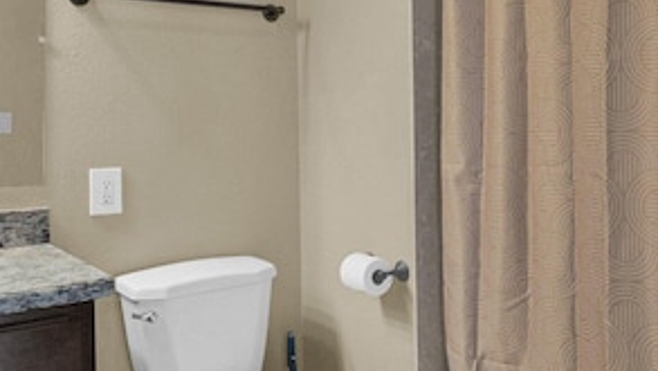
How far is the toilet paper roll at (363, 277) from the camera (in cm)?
196.1
